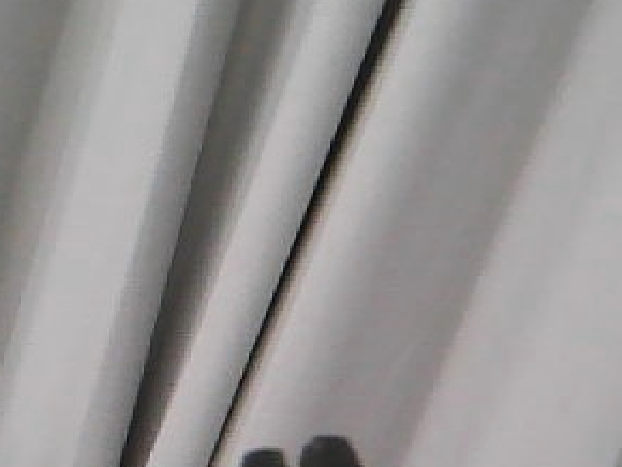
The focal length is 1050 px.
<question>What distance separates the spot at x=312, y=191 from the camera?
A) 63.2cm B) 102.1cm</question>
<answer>A</answer>
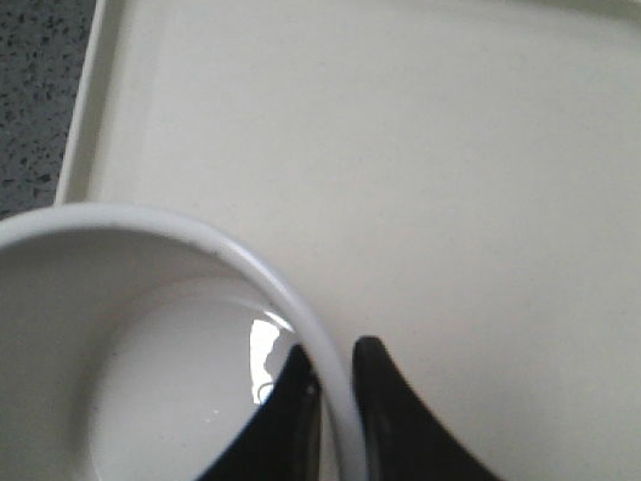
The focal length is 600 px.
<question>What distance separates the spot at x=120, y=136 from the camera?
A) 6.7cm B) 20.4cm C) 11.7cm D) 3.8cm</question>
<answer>B</answer>
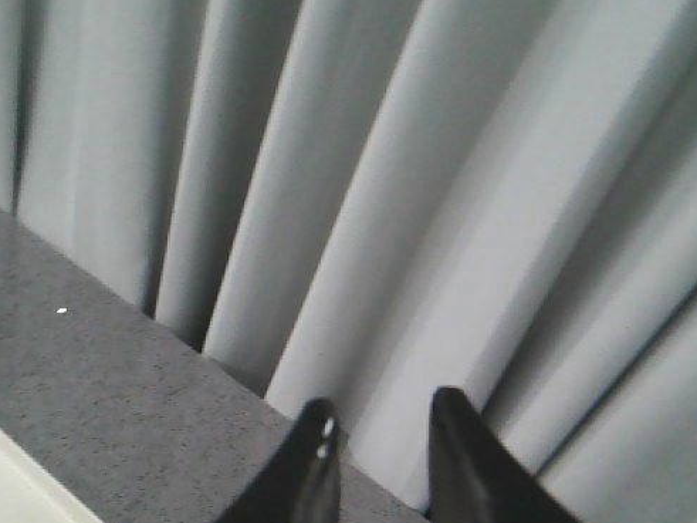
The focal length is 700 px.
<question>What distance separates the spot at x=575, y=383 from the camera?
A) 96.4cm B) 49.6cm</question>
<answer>B</answer>
